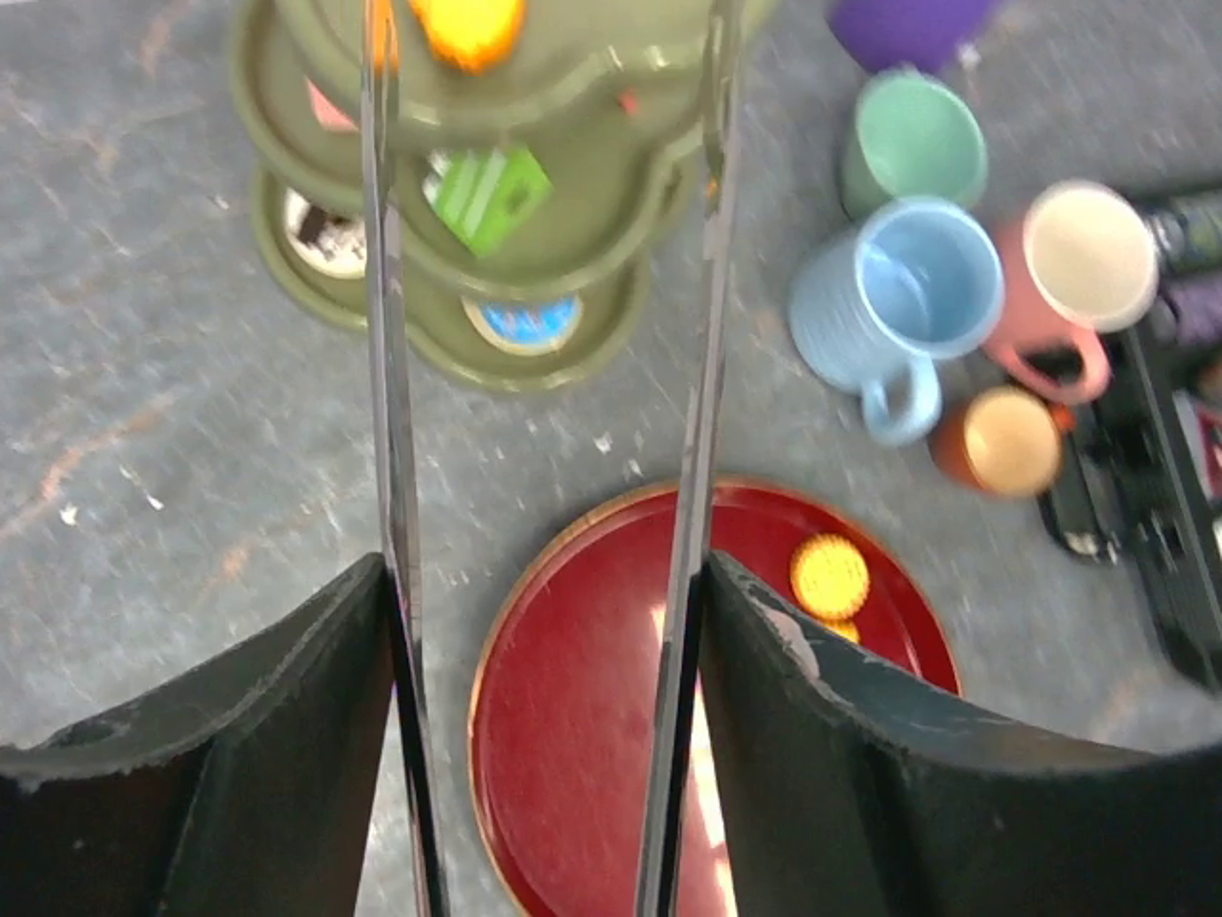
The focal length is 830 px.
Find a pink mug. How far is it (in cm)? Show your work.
Location: (1079, 247)
Edge pixels: (999, 251), (1133, 324)
Span in pixels = √((1133 − 999)² + (324 − 251)²) = 153 px
Real span ≈ 8.3 cm
Depth = focal length × real span ÷ span in pixels = 830 × 8.3 ÷ 153 = 45.0 cm
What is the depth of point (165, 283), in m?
0.493
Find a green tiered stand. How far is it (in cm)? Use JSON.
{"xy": [611, 148], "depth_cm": 38.7}
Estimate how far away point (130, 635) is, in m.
0.467
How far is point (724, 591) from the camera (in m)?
0.122
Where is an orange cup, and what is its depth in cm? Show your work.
Location: (995, 440)
Edge pixels: (983, 489), (1016, 388)
Span in pixels = √((1016 − 983)² + (489 − 388)²) = 106 px
Real span ≈ 6.6 cm
Depth = focal length × real span ÷ span in pixels = 830 × 6.6 ÷ 106 = 51.7 cm
